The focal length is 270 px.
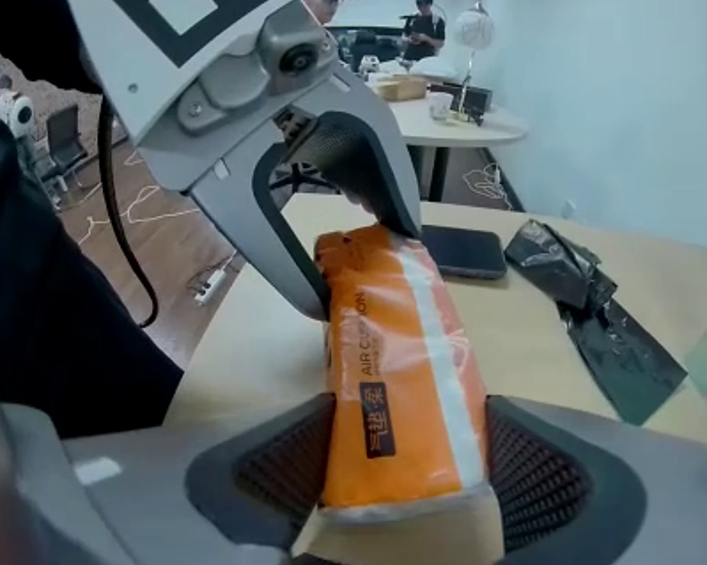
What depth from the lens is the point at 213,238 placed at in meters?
1.591

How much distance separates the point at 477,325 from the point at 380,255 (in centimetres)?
14.4

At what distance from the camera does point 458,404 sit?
0.285ft

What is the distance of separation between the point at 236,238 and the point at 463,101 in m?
0.939

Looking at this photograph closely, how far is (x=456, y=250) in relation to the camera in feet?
0.958

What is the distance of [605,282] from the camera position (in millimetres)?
196

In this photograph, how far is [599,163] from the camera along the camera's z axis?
76.1cm

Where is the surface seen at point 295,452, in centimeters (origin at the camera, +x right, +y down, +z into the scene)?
(-1.8, 4.9, 7.2)

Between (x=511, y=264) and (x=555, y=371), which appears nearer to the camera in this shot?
(x=555, y=371)

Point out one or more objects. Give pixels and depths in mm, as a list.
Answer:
- pack [396, 371]: 100 mm

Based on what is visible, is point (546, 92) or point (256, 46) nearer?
point (256, 46)

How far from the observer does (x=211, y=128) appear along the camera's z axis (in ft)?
0.344

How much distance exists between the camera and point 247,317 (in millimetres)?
263

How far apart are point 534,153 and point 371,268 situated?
6.024 ft

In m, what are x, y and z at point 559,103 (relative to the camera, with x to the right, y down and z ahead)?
(1.085, -1.001, 0.999)

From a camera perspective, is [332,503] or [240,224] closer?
[332,503]

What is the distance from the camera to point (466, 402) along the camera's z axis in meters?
0.087

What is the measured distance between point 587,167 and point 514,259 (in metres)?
1.142
